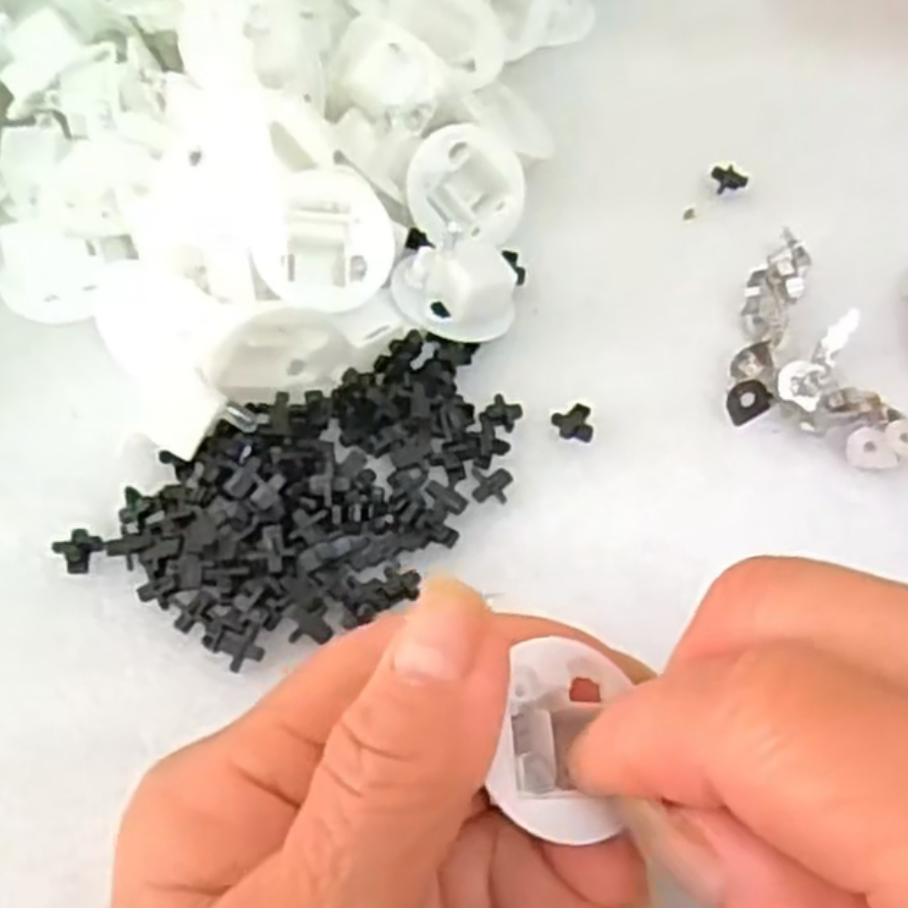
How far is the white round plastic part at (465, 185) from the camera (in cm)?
27.8
